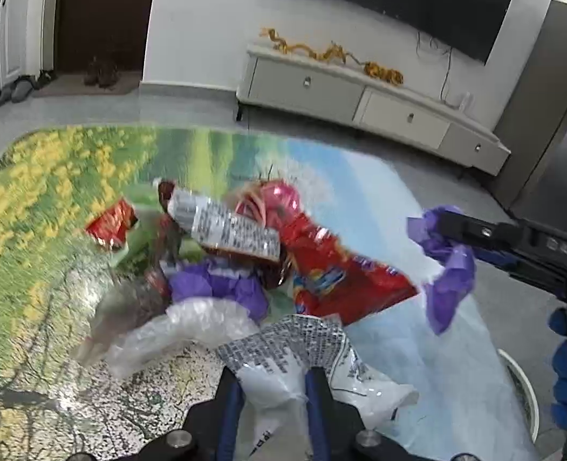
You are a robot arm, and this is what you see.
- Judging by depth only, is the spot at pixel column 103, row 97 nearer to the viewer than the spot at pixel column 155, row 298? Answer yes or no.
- No.
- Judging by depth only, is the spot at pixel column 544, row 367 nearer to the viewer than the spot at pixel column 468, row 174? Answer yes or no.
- Yes.
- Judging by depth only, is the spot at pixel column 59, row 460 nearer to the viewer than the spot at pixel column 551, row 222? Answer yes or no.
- Yes.
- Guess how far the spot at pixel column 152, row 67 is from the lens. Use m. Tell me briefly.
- 1.75 m or so.
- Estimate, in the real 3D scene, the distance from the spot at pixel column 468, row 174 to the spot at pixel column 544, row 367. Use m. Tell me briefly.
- Looks like 1.69 m.
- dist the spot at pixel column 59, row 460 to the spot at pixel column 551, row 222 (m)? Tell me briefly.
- About 2.82 m, straight-line.
